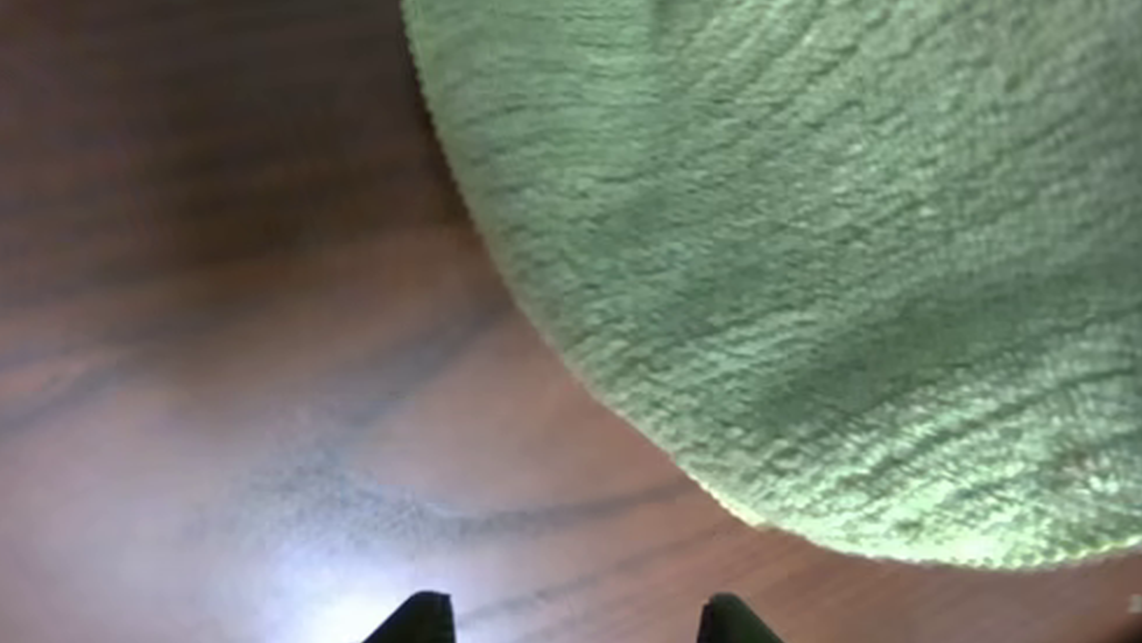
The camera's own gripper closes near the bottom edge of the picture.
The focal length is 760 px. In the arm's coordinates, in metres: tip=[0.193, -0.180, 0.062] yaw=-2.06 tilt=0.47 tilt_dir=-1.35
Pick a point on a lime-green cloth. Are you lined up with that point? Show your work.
Lime-green cloth: pixel (886, 180)
Spot straight below the gripper: (439, 469)
Offset right in the image ≈ 0.058 m
Offset up in the image ≈ 0.060 m
Image right, in the arm's axes = (cos(yaw), sin(yaw)) = (cos(-2.06), sin(-2.06)) = (-0.470, -0.883)
Image up, in the arm's axes = (-sin(yaw), cos(yaw)) = (0.883, -0.470)
Move = offset right * image right + offset up * image up = 0.058 * (-0.470, -0.883) + 0.060 * (0.883, -0.470) = (0.026, -0.079) m
Target = tip + move = (0.193, -0.180) + (0.026, -0.079) = (0.219, -0.259) m
Distance to move = sqrt(0.026^2 + (-0.079)^2) = 0.083 m
Lined up (within 0.02 m)? 0.083 >= 0.02, so no
